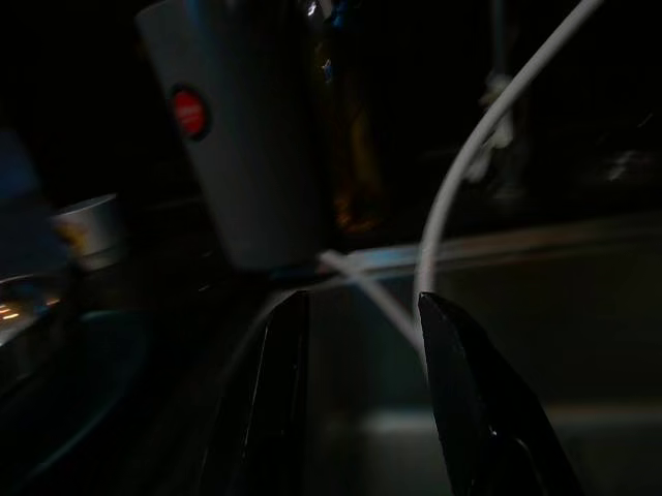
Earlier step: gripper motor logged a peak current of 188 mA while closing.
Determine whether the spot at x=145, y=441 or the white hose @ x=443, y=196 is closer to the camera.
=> the spot at x=145, y=441
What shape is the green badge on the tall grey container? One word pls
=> Red
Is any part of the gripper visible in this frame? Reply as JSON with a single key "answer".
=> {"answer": "yes"}
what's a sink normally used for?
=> A sink is normally used for washing things with running water and draining it away.
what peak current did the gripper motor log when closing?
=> The gripper motor logged a peak current of 188 mA.
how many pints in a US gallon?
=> 8 pints
